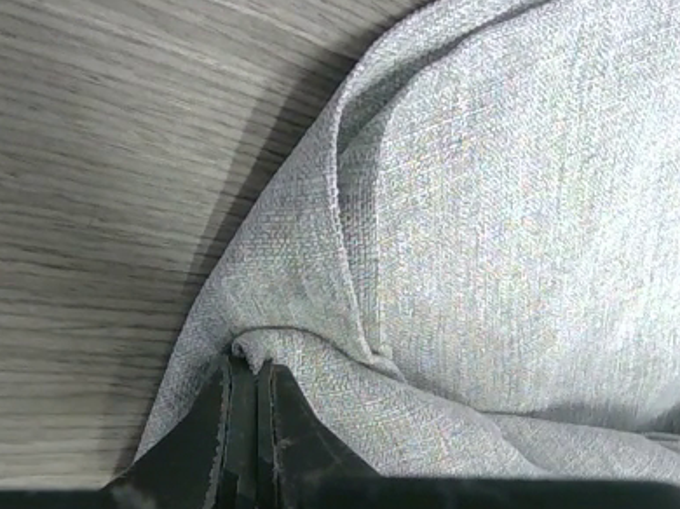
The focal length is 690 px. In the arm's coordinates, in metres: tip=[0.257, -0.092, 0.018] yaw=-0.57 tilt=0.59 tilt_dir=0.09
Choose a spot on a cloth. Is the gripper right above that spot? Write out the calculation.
Cloth: pixel (494, 264)
Where the gripper would land: (239, 357)
Gap right in the image ~ 0.074 m
Gap up in the image ~ 0.007 m
Image right, in the arm's axes = (cos(yaw), sin(yaw)) = (cos(-0.57), sin(-0.57)) = (0.842, -0.540)
Image up, in the arm's axes = (-sin(yaw), cos(yaw)) = (0.540, 0.842)
Move = gap right * image right + gap up * image up = 0.074 * (0.842, -0.540) + 0.007 * (0.540, 0.842) = (0.066, -0.034) m
New position = tip + move = (0.257, -0.092) + (0.066, -0.034) = (0.323, -0.126) m
Length of the move = sqrt(0.066**2 + (-0.034)**2) = 0.074 m
Lined up (within 0.02 m)? 0.074 >= 0.02, so no
